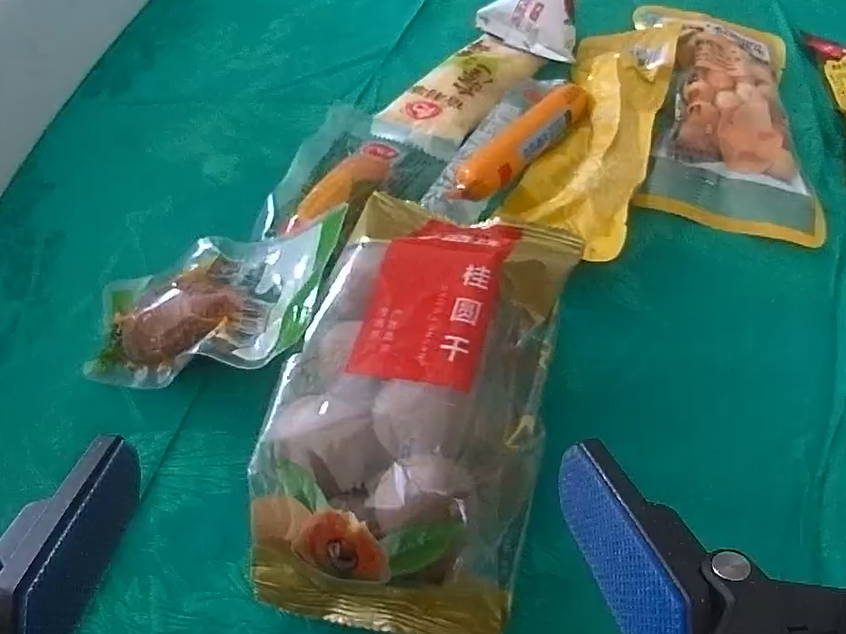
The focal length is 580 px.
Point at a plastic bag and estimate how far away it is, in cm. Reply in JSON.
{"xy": [395, 460], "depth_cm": 12.5}
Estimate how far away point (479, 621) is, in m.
0.12
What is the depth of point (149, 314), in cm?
20.1
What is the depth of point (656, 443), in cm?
15.8
